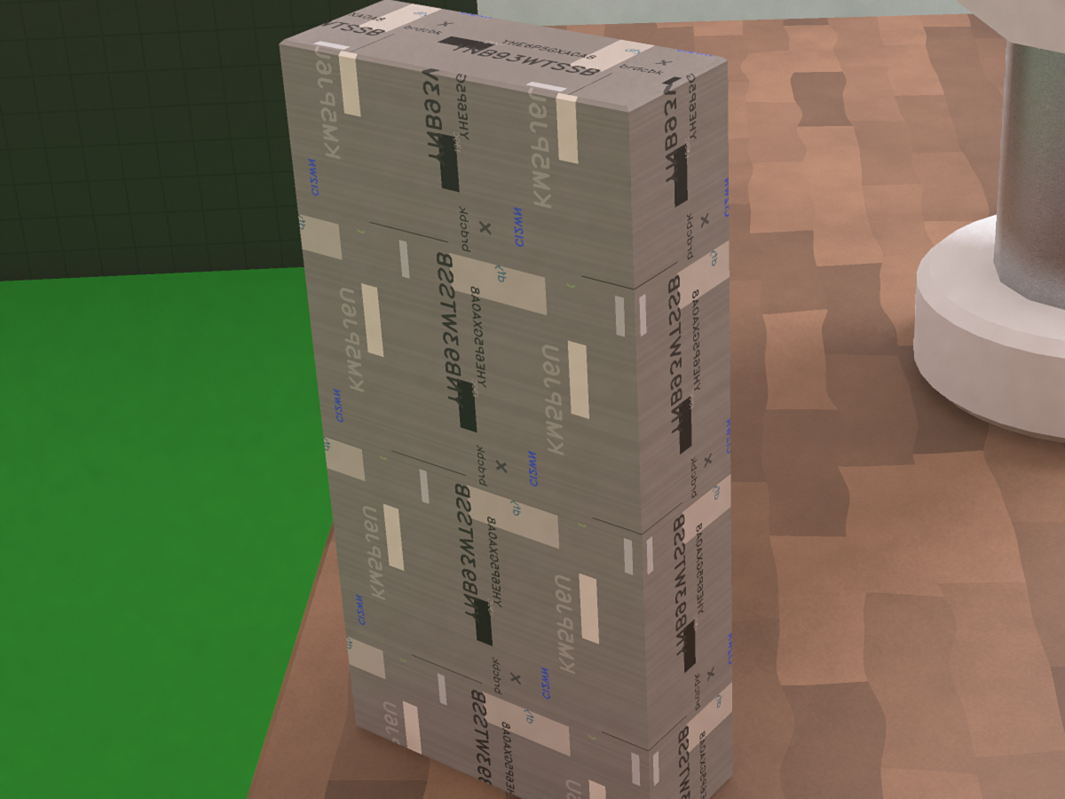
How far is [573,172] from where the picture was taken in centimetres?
39.3

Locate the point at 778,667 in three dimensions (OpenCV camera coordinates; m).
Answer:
(0.064, 0.070, 0.526)

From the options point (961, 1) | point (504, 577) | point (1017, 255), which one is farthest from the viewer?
point (1017, 255)

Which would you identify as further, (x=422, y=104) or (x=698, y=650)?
(x=698, y=650)

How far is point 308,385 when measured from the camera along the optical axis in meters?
2.80

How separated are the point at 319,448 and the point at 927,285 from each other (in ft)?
6.66

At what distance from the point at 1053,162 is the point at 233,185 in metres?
2.59

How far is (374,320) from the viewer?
1.463 ft

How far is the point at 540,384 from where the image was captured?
1.386 ft

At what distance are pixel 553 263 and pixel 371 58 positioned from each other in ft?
0.19

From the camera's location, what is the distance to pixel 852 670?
523mm

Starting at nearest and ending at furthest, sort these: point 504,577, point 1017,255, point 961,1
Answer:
point 504,577
point 961,1
point 1017,255

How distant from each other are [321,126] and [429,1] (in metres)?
2.60

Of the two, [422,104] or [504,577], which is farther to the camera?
[504,577]

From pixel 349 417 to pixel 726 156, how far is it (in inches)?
4.38

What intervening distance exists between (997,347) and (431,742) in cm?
23.2

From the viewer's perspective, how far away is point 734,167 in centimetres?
84.7

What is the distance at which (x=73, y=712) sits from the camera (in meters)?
2.14

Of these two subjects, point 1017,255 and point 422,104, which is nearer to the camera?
point 422,104

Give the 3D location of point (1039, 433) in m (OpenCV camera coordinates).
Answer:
(0.157, 0.011, 0.622)

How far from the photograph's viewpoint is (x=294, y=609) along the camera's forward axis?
2.30 metres

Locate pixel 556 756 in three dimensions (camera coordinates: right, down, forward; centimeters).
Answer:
(0.6, 8.3, 46.8)

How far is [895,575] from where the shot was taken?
562 millimetres
